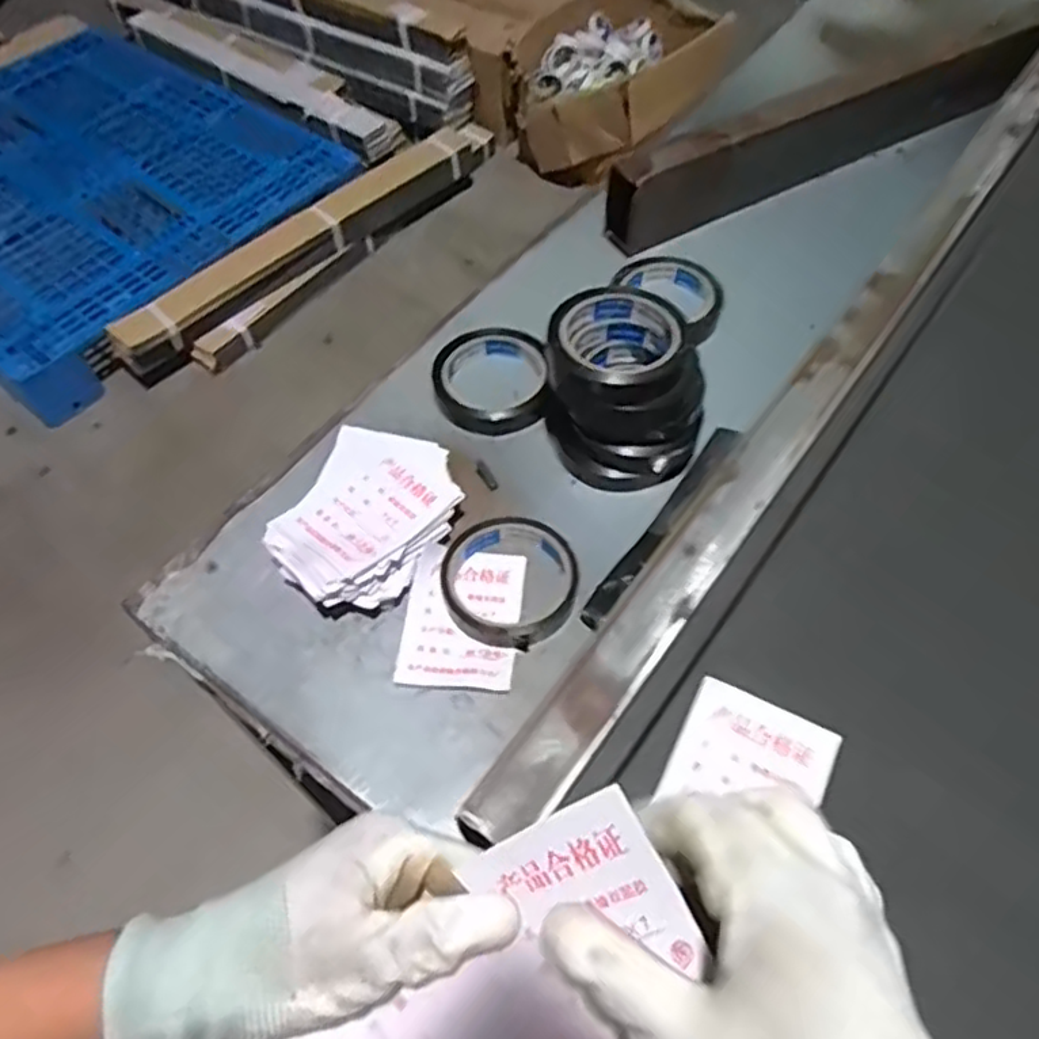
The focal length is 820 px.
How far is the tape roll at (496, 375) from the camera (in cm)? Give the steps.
Endpoints: (431, 381), (548, 381)
Real size ≈ 9.7 cm
Apparent size = 548 − 431 = 117 px
Distance = focal length × real size ÷ apparent size = 820 × 9.7 ÷ 117 = 68.0 cm
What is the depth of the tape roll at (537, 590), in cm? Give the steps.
Endpoints: (440, 584), (578, 584)
Real size ≈ 9.6 cm
Apparent size = 578 − 440 = 138 px
Distance = focal length × real size ÷ apparent size = 820 × 9.6 ÷ 138 = 57.0 cm
